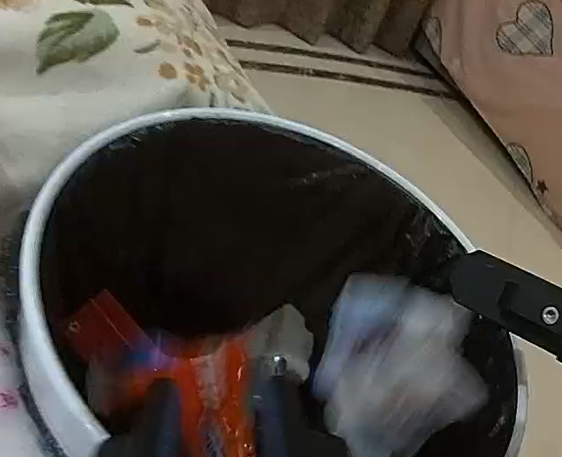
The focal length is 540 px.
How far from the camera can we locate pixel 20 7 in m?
0.329

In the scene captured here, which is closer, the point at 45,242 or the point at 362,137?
the point at 45,242

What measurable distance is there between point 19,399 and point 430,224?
0.656ft

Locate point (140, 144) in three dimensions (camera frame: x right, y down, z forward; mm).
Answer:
(-58, -35, 215)

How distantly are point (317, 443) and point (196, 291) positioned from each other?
0.213 m

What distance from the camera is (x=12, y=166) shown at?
0.336m

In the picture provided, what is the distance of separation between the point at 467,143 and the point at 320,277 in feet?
4.677

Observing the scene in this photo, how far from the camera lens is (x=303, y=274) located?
307 millimetres

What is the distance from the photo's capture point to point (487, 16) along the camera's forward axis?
1.528 meters

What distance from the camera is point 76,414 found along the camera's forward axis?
121mm

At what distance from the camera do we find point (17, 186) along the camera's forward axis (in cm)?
34.1

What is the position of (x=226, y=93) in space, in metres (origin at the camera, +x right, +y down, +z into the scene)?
(-0.042, -0.109, 0.424)

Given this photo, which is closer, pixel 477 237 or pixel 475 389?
pixel 475 389

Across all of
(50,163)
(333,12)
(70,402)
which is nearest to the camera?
(70,402)

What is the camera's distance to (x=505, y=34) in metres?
1.473

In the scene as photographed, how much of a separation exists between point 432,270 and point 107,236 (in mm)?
156

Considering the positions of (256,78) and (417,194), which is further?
(256,78)

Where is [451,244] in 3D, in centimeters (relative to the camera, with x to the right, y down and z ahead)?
(8.4, 0.7, 25.3)

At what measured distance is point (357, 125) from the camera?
141.0cm

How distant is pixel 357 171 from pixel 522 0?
149.3 centimetres

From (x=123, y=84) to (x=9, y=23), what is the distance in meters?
0.095

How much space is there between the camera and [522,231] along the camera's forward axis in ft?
4.402

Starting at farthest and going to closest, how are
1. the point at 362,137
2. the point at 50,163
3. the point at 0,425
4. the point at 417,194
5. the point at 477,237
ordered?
the point at 362,137
the point at 477,237
the point at 50,163
the point at 417,194
the point at 0,425
